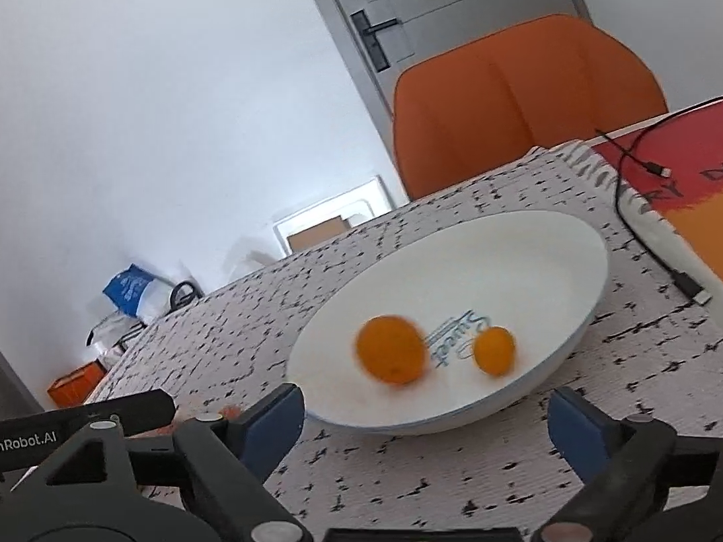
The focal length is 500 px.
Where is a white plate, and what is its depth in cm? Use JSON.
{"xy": [525, 272], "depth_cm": 32.4}
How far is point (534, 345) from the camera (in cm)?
26.4
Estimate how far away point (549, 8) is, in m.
1.539
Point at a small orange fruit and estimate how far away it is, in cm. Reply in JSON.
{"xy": [392, 350], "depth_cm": 26.8}
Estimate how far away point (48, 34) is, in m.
1.487
